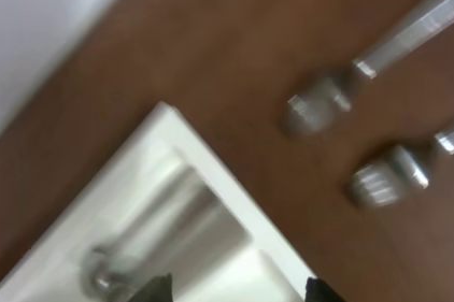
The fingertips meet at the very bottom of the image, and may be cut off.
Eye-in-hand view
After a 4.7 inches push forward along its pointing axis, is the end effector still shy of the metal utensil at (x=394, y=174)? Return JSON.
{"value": true}
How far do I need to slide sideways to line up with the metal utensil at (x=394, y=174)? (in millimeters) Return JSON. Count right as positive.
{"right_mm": 117}
